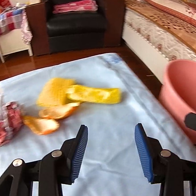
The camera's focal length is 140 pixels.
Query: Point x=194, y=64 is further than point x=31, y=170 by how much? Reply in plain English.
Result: 24.7 cm farther.
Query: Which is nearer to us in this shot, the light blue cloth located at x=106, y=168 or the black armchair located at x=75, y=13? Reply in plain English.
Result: That's the light blue cloth.
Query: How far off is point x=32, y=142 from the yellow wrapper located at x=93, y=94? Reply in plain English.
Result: It comes to 13.5 cm.
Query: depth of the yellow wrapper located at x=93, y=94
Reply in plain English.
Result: Close to 24.0 cm.
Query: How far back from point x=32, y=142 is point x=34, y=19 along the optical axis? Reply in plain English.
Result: 75.9 cm behind.
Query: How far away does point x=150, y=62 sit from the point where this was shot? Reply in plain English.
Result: It's 96.2 cm away.
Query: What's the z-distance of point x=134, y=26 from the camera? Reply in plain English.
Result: Around 105.2 cm.
